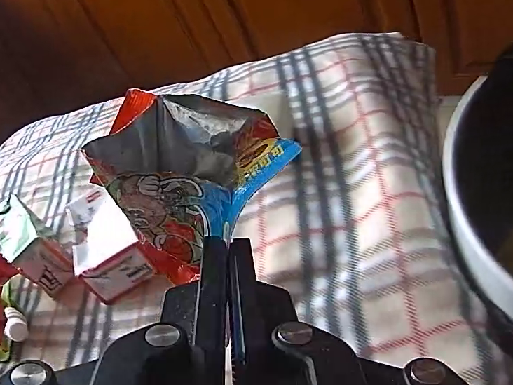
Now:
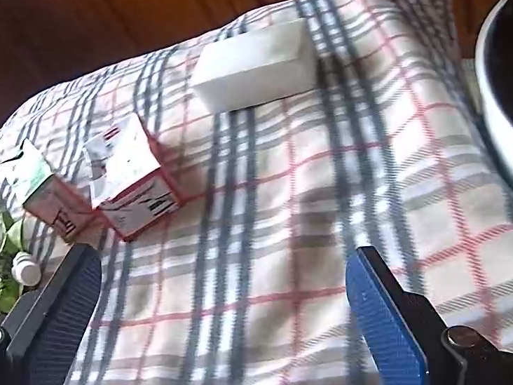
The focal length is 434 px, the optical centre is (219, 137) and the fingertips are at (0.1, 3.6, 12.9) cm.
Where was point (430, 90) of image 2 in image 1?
[399, 177]
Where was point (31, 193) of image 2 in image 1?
[18, 253]
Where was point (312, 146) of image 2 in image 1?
[283, 226]
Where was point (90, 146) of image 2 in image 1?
[74, 207]
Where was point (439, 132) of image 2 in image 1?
[403, 223]
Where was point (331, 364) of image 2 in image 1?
out of view
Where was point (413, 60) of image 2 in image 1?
[385, 142]
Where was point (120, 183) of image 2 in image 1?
[101, 254]
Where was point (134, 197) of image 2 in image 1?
[113, 266]
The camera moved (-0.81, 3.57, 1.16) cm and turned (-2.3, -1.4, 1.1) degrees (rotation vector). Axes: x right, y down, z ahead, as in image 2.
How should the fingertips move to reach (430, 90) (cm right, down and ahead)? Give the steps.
Match in image 1: (399, 177)
Lens distortion: too large to triangulate
Depth ≈ 21.0 cm
Right of the camera ≈ 11.2 cm
Down from the camera ≈ -2.5 cm
From the fingertips = (right, down, depth) - fingertips = (11.2, -2.5, 21.0) - (0.1, 3.6, 12.9) = (11.1, -6.1, 8.1) cm
Would closing now pinch that exact spot? no
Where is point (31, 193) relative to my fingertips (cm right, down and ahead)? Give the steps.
Match in image 1: (18, 253)
Lens distortion: too large to triangulate
Depth ≈ 26.5 cm
Right of the camera ≈ -12.3 cm
Down from the camera ≈ 3.7 cm
From the fingertips = (right, down, depth) - fingertips = (-12.3, 3.7, 26.5) - (0.1, 3.6, 12.9) = (-12.4, 0.1, 13.6) cm
Would closing now pinch that exact spot? no
